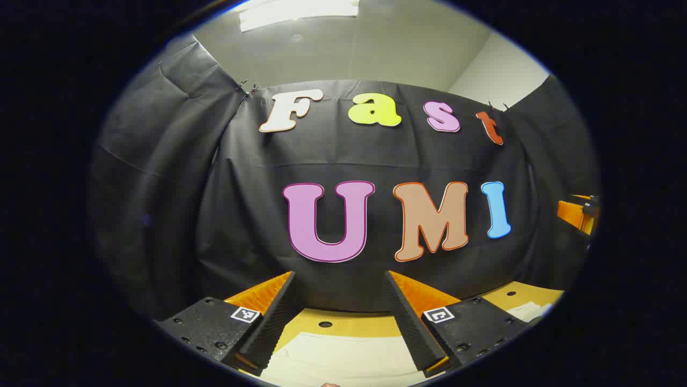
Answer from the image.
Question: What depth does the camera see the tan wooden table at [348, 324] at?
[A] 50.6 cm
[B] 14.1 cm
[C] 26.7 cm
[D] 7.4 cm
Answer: [A] 50.6 cm

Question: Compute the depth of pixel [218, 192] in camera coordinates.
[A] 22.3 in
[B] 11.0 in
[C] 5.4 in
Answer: [A] 22.3 in

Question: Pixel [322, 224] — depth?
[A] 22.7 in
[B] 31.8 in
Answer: [A] 22.7 in

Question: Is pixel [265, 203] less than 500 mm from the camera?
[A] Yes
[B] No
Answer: [B] No

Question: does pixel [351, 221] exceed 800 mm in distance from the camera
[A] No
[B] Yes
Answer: [A] No

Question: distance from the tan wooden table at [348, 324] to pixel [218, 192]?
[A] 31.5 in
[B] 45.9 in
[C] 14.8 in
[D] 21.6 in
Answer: [A] 31.5 in

